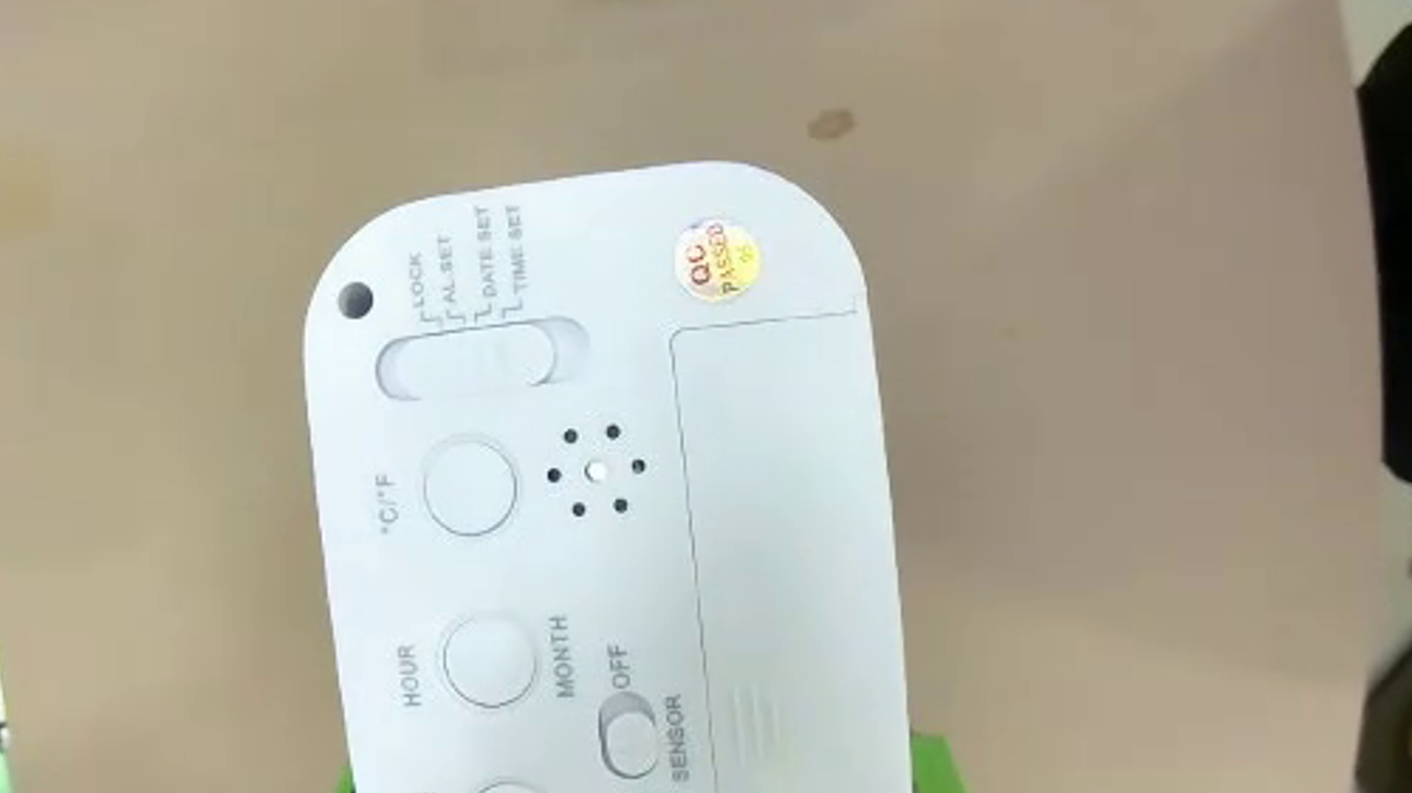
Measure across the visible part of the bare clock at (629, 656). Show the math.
Physical span ≈ 6.4 cm
Endpoints: (339, 687), (903, 627)
Span in pixels = sqrt((903 - 339)^2 + (687 - 627)^2) = 567 px
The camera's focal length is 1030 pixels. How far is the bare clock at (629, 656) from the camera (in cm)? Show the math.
Distance from the camera = focal length * physical span / span in pixels = 1030 * 6.4 / 567 = 11.6 cm
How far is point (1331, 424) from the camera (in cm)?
34.0
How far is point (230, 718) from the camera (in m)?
0.39
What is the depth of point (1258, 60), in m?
0.33
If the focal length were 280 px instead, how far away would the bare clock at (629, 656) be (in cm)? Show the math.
Distance from the camera = focal length * physical span / span in pixels = 280 * 6.4 / 567 = 3.2 cm
